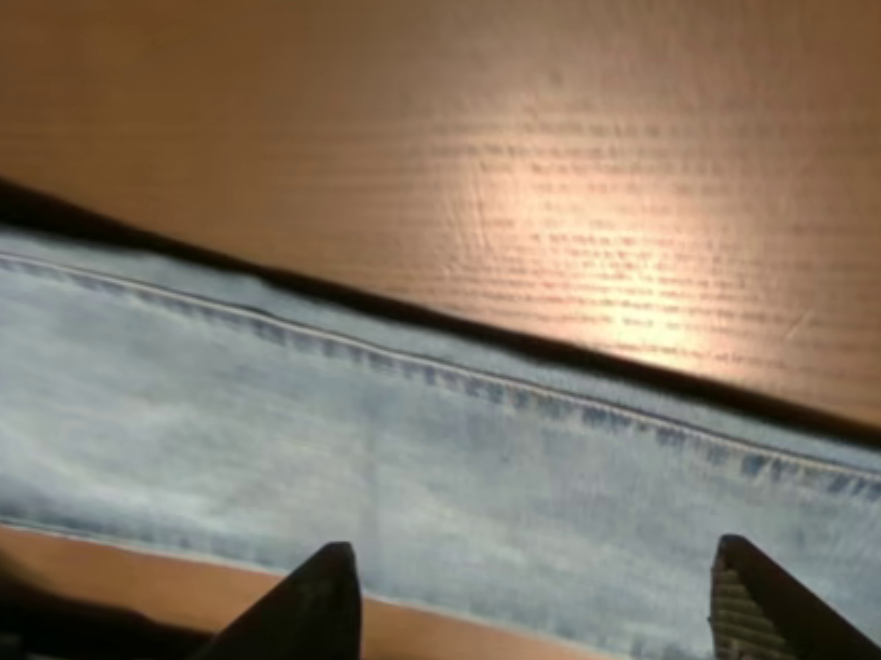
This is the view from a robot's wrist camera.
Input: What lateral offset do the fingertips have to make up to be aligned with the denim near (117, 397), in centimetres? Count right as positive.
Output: -17.0
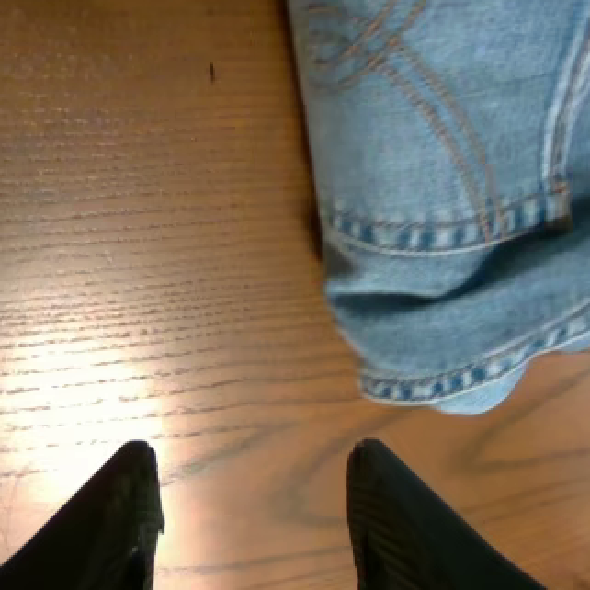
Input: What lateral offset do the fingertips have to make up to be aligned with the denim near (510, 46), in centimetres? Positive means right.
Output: 7.9
